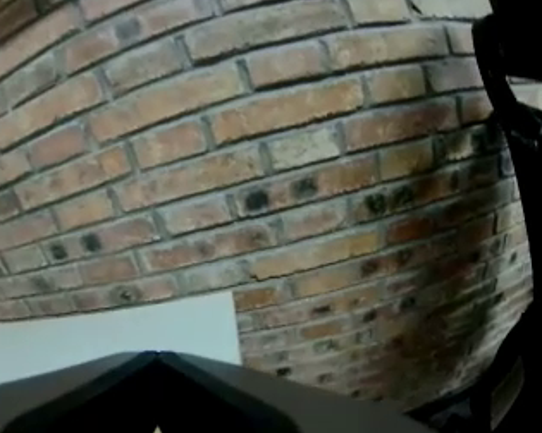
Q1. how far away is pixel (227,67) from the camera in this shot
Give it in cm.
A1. 34.2

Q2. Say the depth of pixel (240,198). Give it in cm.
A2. 40.6

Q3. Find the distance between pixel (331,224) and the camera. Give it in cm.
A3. 45.6

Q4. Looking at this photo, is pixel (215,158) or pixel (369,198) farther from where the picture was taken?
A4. pixel (369,198)

